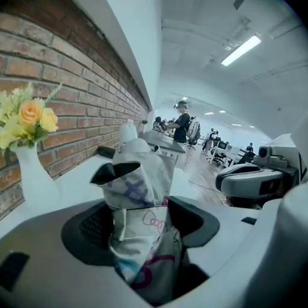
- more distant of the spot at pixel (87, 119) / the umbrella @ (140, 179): the spot at pixel (87, 119)
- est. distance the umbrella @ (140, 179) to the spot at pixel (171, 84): 325.3 centimetres
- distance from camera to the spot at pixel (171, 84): 241.1 centimetres
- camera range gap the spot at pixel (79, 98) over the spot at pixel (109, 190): 22.2 centimetres
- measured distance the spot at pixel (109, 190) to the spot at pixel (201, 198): 200.3 centimetres
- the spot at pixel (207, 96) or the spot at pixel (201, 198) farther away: the spot at pixel (207, 96)
